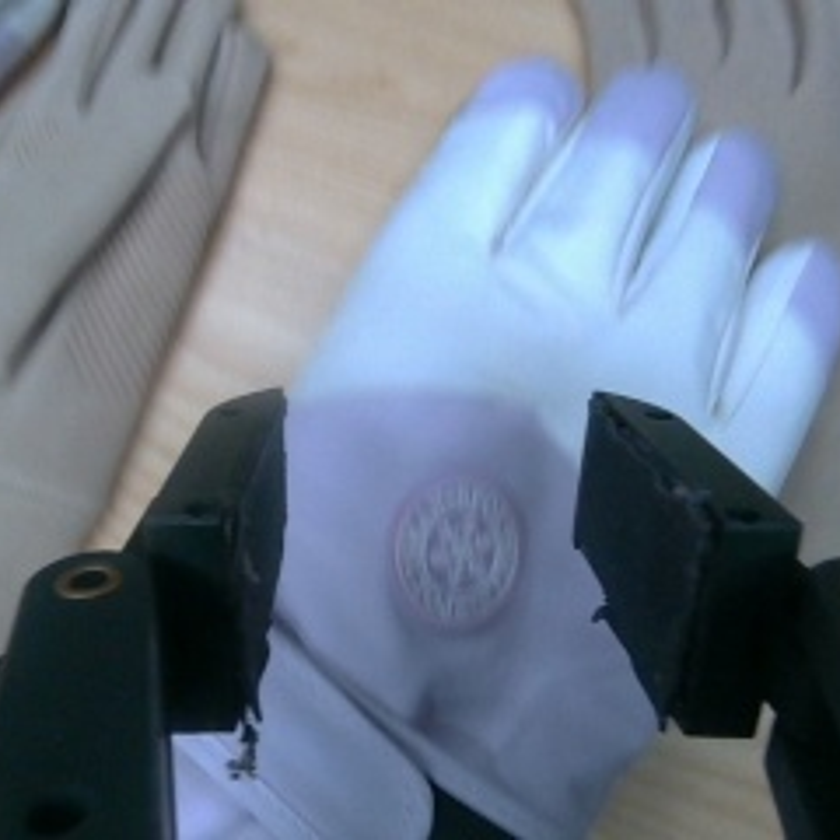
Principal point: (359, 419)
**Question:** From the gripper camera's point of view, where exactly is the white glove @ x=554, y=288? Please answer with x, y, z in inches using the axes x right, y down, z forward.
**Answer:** (1.6, -1.1, 6.3)

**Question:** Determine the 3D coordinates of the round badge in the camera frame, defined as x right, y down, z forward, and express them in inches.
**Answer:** (0.7, 0.8, 5.8)

